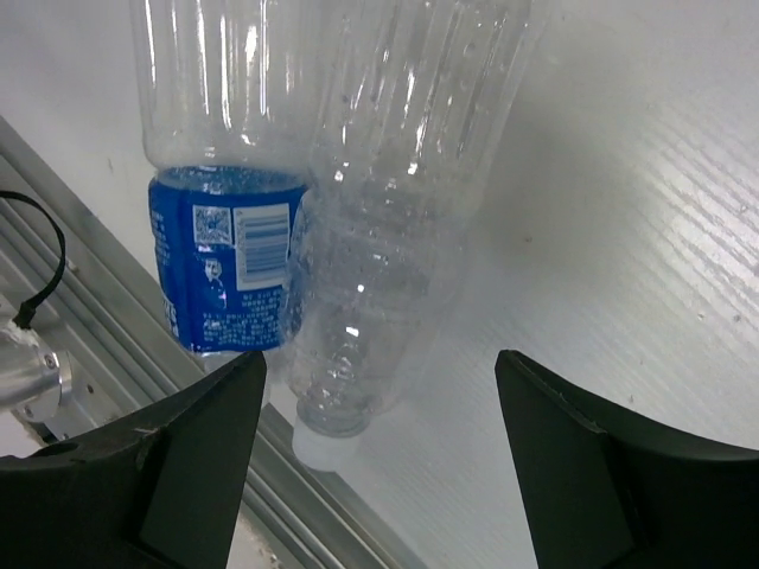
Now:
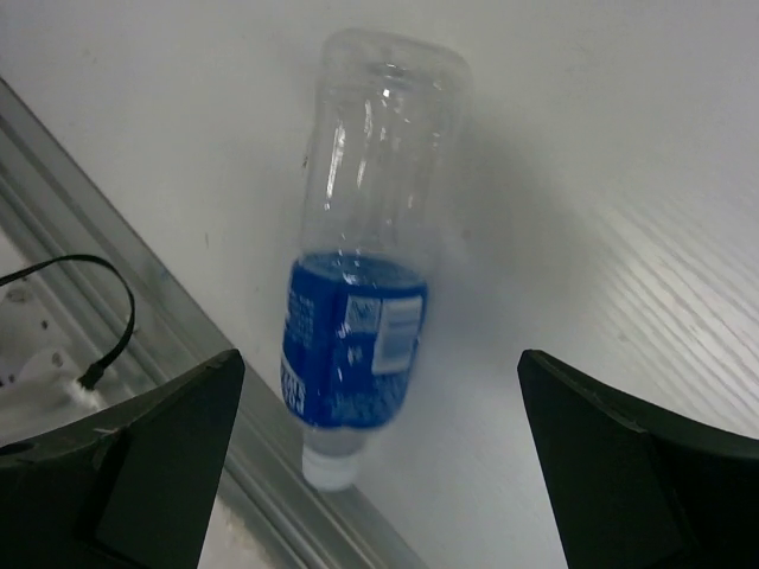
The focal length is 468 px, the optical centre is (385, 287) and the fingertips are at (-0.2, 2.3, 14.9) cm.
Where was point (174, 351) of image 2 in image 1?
[116, 293]
